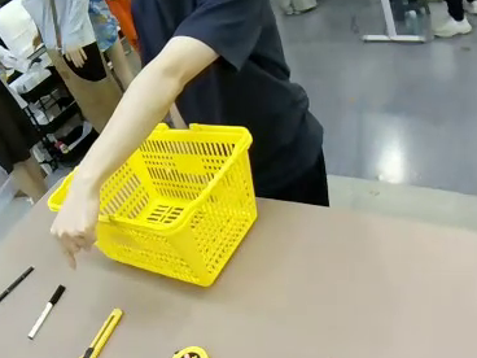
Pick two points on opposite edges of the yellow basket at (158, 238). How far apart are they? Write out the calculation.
True size ~ 28.3 cm
Edges: (173, 276), (182, 130)
Size in pixels = sqrt((182 - 173)**2 + (276 - 130)**2) = 146 px
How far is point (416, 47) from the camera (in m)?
2.94
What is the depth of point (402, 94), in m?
2.61
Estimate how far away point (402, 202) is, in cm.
202.5
